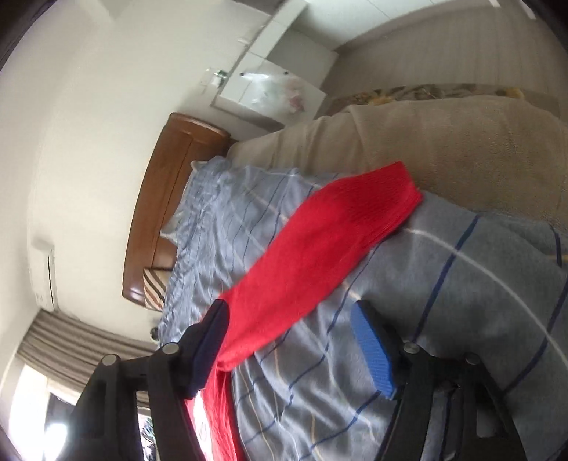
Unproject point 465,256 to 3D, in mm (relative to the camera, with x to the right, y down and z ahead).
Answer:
(75, 9, 71)

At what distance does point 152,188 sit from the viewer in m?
1.535

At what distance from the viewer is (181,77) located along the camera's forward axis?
4.567 ft

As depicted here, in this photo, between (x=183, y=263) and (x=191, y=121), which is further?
(x=191, y=121)

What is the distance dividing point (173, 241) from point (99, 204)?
841 mm

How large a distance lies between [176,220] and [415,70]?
180.3 centimetres

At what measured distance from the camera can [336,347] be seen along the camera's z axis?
0.115 metres

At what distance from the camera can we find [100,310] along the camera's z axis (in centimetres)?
173.1

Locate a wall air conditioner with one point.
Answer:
[45,275]

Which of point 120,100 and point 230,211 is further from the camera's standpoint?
point 120,100

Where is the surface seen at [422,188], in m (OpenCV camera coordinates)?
(0.094, -0.030, 0.132)

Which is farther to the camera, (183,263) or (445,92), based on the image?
(183,263)

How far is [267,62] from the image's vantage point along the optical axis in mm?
1191

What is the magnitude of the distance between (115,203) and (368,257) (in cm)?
205.3

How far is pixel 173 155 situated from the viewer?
1.507 m

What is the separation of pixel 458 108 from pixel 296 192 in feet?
0.578

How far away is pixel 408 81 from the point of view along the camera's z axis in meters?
0.838

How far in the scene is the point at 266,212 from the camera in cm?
27.8
